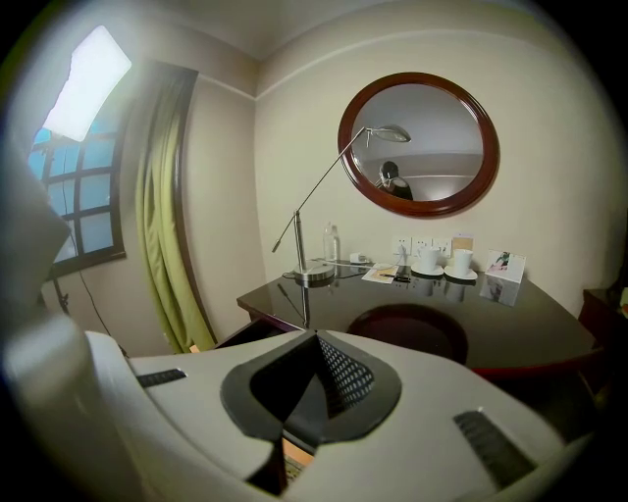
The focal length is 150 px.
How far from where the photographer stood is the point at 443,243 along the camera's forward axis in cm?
54.8

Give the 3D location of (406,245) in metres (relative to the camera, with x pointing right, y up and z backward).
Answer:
(0.457, 0.046, -0.645)

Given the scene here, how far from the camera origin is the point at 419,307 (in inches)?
13.46

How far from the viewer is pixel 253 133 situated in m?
1.02

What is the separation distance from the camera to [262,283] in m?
1.27

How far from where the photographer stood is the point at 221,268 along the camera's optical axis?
0.95 metres

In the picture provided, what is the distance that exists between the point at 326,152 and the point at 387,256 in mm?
680

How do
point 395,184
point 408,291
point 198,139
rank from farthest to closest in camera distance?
point 198,139, point 395,184, point 408,291

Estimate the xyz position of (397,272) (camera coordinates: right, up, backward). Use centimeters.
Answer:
(37.1, -7.3, -58.8)

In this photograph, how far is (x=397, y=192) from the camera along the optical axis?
611 mm

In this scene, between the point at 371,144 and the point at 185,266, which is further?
the point at 185,266

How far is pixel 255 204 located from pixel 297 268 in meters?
0.79

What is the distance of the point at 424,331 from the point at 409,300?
135 mm

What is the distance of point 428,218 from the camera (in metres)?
0.57

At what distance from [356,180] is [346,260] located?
17.20 inches

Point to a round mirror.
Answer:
(419, 142)

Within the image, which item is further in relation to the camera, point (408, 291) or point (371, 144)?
point (371, 144)

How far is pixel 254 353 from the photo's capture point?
0.235 feet
